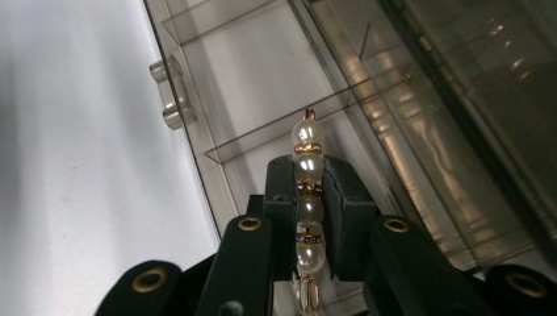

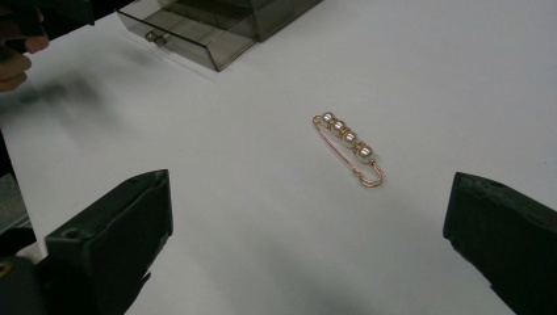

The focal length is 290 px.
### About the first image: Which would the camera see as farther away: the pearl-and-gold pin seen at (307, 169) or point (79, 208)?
point (79, 208)

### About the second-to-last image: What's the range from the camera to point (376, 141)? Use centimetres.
13

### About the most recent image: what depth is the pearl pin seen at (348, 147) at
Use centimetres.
20

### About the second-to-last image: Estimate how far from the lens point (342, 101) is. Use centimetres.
14

